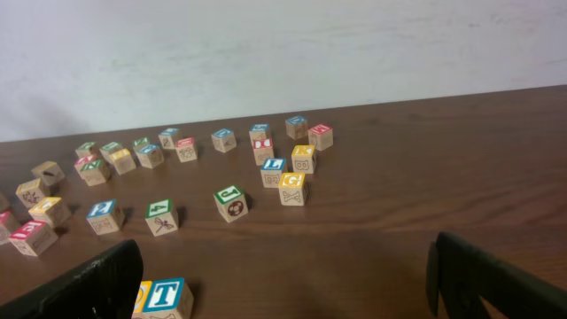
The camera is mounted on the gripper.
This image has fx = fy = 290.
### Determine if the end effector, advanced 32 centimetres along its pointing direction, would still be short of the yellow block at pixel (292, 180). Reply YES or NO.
NO

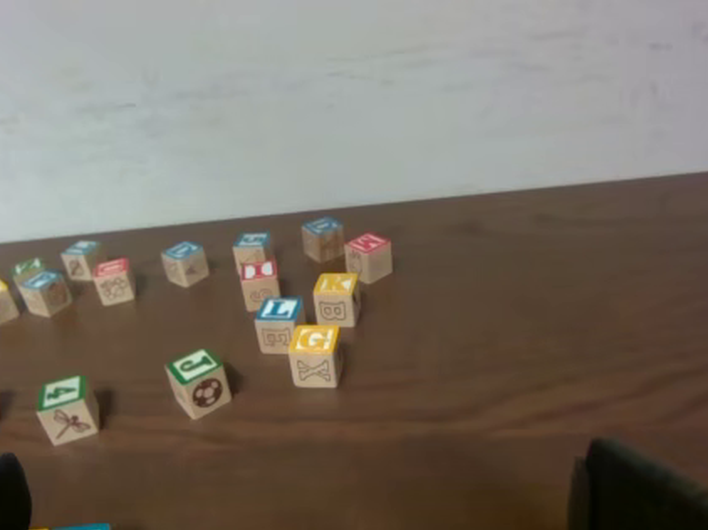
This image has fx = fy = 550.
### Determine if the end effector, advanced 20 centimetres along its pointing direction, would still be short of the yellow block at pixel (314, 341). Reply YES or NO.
YES

